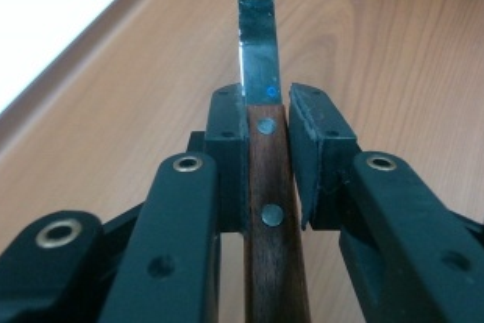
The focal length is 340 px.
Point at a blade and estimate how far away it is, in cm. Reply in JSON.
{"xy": [258, 42], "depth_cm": 11.8}
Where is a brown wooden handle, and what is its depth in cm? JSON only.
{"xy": [277, 294], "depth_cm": 7.9}
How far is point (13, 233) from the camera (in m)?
0.154
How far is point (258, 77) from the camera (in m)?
0.111
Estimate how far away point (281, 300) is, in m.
0.079
